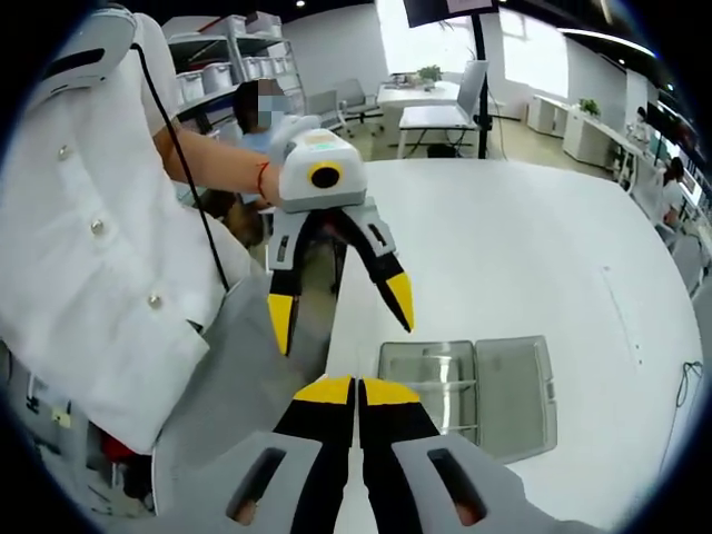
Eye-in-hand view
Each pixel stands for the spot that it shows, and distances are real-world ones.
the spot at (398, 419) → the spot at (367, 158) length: 112.0 inches
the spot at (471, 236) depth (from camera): 16.9 inches
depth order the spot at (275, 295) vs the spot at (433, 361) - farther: the spot at (433, 361)
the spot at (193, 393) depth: 7.1 inches
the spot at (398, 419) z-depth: 2.7 inches
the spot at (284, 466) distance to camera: 1.7 inches
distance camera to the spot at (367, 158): 100.4 inches
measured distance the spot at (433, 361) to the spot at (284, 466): 11.3 inches
